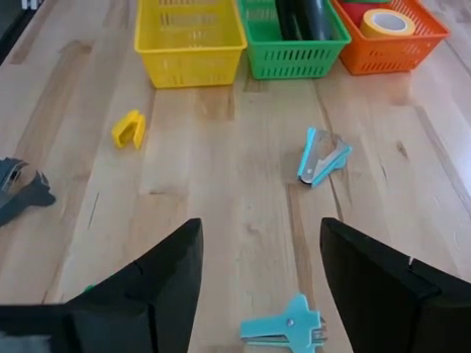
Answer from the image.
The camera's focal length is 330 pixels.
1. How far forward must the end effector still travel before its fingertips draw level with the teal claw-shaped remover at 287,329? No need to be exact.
About 6 centimetres, forward only.
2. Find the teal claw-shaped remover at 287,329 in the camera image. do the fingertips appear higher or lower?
In the camera image, the fingertips appear higher than the teal claw-shaped remover at 287,329.
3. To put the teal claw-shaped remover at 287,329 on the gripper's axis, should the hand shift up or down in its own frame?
Go down.
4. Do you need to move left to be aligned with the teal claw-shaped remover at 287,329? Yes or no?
no
